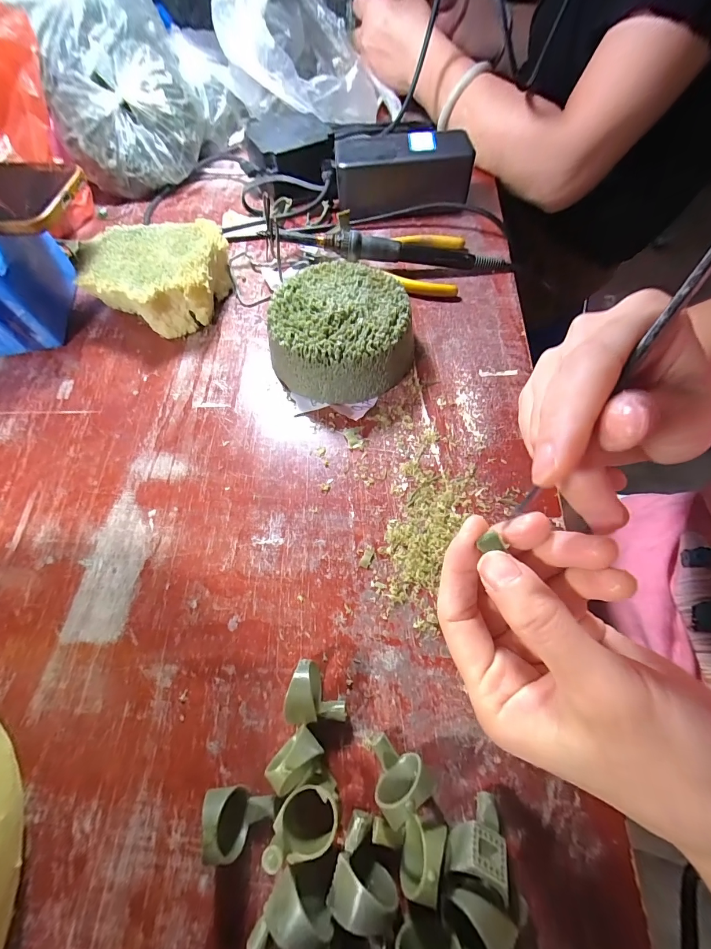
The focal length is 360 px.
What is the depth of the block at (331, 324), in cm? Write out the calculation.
Edges: (267, 335), (414, 335)
Actual size: about 11.0 cm
Size in pixels = 414 - 267 = 147 px
Depth = focal length * actual size / size in pixels = 360 * 11.0 / 147 = 26.9 cm
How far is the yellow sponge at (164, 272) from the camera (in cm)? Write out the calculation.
Edges: (77, 280), (232, 281)
Actual size: about 13.3 cm
Size in pixels = sqrt((232 - 77)^2 + (281 - 280)^2) = 155 px
Depth = focal length * actual size / size in pixels = 360 * 13.3 / 155 = 30.9 cm
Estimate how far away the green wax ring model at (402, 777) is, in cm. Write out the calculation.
Edges: (390, 743), (391, 828)
Actual size: about 3.7 cm
Size in pixels = sqrt((391 - 390)^2 + (828 - 743)^2) = 85 px
Depth = focal length * actual size / size in pixels = 360 * 3.7 / 85 = 15.7 cm
